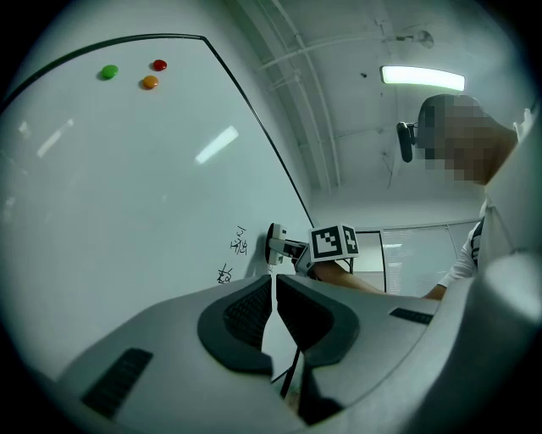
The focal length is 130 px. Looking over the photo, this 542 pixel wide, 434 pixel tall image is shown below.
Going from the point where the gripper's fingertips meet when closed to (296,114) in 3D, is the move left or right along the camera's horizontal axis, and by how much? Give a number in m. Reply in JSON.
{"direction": "right", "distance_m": 0.365}

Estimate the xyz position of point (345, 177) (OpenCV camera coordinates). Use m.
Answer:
(1.566, -0.819, 2.504)

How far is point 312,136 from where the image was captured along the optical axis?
67.95 inches

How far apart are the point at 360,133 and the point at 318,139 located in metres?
0.867

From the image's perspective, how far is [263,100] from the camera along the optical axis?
112.3 centimetres

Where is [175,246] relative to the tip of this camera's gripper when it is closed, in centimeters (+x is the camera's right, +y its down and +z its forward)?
(-16.0, -0.5, 5.9)

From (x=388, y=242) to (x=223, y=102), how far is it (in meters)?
2.462

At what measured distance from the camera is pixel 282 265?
1.474ft

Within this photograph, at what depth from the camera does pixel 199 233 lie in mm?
207

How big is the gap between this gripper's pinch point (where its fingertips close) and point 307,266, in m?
0.139

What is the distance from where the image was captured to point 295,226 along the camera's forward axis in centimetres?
59.2

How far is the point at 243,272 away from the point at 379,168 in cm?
306.2

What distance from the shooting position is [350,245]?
8.15 inches

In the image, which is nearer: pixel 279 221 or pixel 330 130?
pixel 279 221

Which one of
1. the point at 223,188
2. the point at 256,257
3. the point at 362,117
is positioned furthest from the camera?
the point at 362,117

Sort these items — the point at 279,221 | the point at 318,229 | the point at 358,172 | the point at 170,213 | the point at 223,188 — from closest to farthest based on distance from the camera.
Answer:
1. the point at 170,213
2. the point at 318,229
3. the point at 223,188
4. the point at 279,221
5. the point at 358,172

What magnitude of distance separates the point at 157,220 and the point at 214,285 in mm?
156

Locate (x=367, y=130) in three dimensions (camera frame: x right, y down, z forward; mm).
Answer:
(1582, -1431, 1624)

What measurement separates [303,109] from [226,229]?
6.352 ft

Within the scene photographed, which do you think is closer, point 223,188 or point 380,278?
point 223,188

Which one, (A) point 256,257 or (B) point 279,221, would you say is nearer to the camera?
(A) point 256,257

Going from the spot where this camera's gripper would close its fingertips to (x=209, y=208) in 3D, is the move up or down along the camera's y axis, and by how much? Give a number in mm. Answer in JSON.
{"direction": "up", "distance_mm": 66}

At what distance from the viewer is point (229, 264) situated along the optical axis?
0.257 meters

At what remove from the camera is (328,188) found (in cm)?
252.4

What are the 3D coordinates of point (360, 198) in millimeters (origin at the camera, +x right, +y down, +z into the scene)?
(1712, -327, 2241)

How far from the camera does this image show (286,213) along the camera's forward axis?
0.519m

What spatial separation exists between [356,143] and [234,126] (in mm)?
2479
